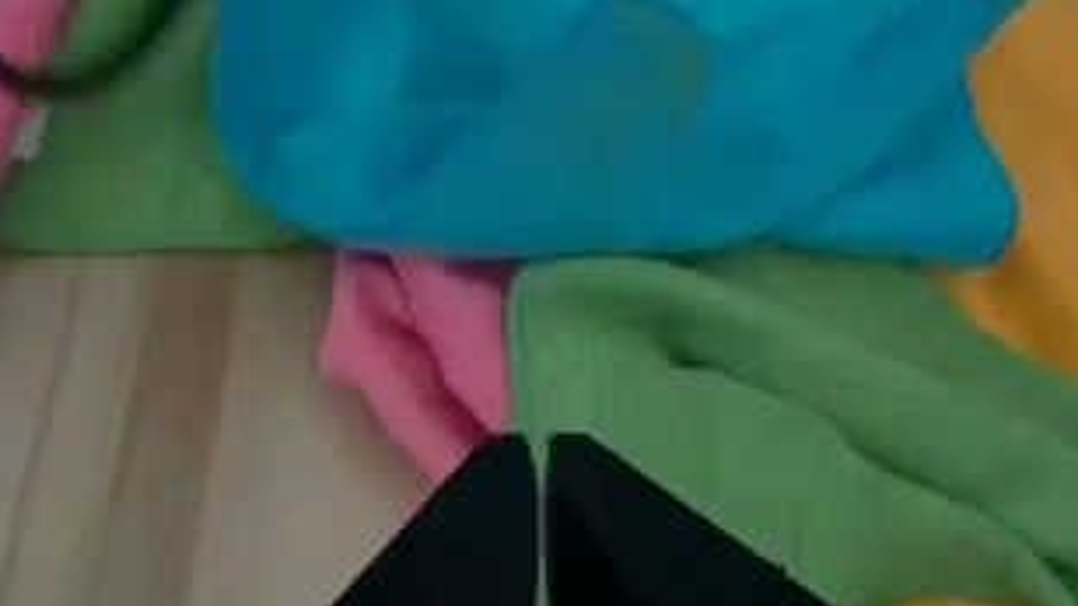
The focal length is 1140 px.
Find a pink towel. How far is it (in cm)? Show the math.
Location: (418, 310)
Opposite edges: (416, 260), (416, 464)
Apparent size = 464 - 260 = 204 px
Actual size ~ 5.9 cm
Depth = focal length * actual size / apparent size = 1140 * 5.9 / 204 = 33.0 cm
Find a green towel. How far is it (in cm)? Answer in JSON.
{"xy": [939, 478], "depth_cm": 34.1}
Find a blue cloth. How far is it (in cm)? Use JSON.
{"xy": [558, 61], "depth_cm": 40.8}
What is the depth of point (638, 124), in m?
0.393
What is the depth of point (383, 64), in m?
0.372
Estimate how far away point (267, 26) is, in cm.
37.4
